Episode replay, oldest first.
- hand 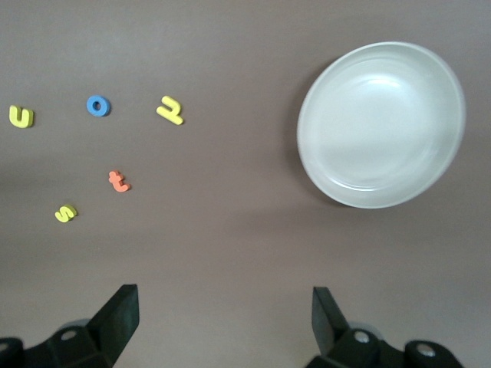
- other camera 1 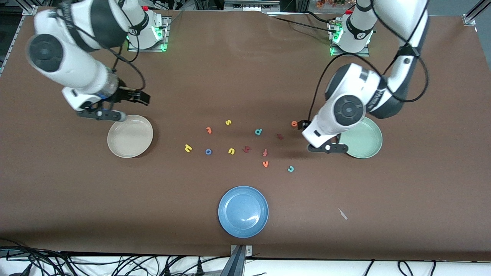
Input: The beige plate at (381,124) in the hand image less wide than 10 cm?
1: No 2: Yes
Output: 1
